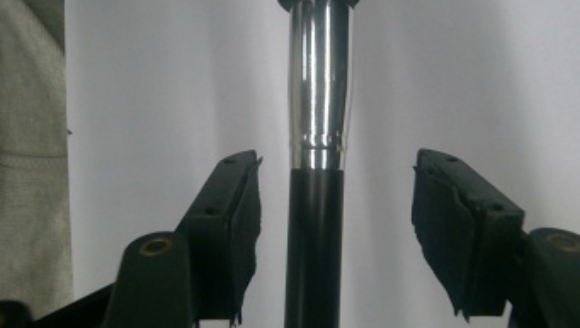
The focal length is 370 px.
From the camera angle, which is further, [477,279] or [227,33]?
[227,33]

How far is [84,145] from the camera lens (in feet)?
0.719

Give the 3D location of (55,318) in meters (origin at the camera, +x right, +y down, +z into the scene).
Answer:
(-0.039, 0.026, 0.064)

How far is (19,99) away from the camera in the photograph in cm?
25.0

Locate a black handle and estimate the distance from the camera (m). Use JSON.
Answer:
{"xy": [313, 264], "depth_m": 0.094}

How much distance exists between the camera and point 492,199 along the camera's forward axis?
0.072m

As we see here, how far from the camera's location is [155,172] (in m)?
0.214

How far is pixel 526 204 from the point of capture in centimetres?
19.5

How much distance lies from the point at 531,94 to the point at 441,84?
5.1cm

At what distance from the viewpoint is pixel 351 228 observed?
201 mm

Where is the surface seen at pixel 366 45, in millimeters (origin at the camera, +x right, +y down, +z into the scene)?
(45, -70, 212)

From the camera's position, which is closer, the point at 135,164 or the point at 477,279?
the point at 477,279

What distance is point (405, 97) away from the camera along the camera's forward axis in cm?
20.7

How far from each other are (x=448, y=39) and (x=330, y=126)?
0.489 feet

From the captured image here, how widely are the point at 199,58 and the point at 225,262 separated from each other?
173 millimetres

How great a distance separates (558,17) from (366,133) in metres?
0.132

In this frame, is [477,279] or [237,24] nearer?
[477,279]

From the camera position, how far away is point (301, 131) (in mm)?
101
